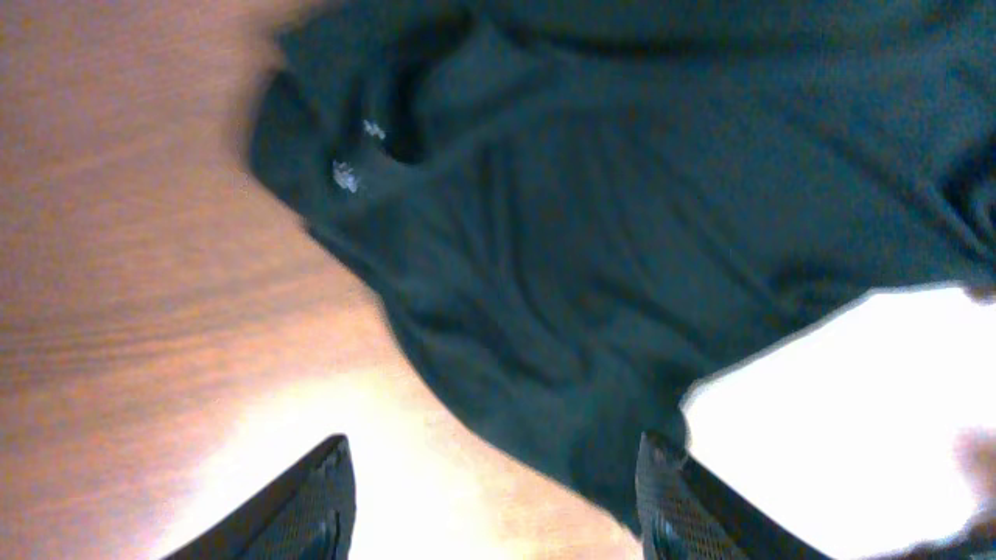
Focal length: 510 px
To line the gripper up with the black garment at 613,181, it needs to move 83 millimeters to the right.
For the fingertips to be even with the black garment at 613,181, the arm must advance 289 millimeters.
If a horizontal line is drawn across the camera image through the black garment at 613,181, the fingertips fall below it.
